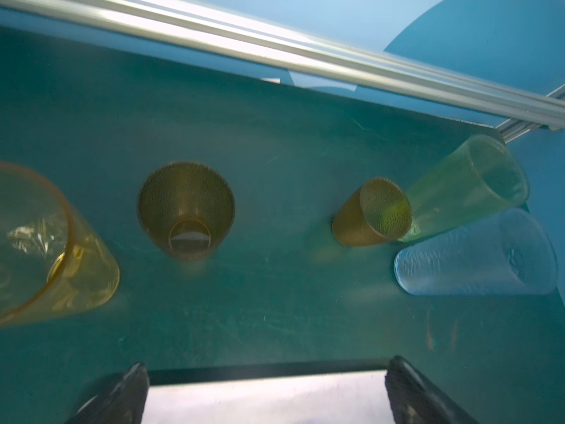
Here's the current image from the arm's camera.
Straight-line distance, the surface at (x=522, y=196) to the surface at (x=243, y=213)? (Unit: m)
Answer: About 0.302 m, straight-line.
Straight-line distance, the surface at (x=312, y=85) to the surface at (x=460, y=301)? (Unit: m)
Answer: About 0.398 m, straight-line.
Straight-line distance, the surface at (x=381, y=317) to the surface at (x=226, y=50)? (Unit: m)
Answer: About 0.378 m, straight-line.
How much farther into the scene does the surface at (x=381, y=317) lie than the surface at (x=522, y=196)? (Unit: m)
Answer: That's about 0.052 m.
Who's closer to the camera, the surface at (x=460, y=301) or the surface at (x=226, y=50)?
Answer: The surface at (x=226, y=50).
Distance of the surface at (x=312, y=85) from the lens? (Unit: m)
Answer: It's 0.417 m away.
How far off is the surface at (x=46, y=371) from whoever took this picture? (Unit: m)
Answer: Close to 0.183 m.
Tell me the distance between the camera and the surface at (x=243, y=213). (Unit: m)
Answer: That's 0.299 m.
